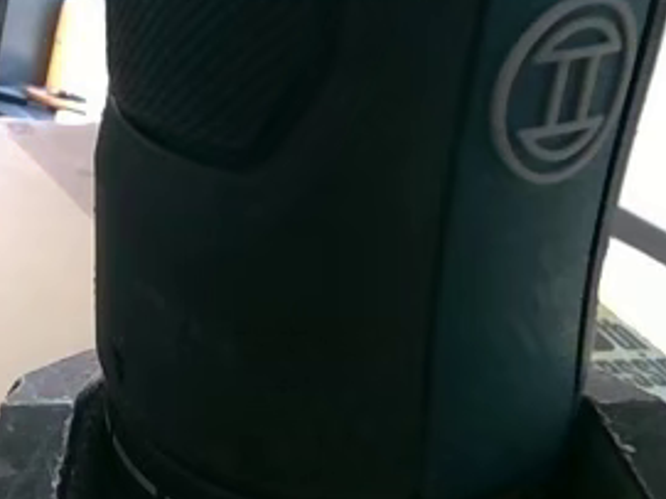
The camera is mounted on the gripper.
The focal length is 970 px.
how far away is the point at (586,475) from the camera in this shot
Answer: Looks like 7.7 cm.
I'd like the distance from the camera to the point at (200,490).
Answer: Around 7.0 cm.
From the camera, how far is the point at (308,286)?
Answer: 6.1 cm.
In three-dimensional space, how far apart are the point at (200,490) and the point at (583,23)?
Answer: About 4.1 cm, straight-line.
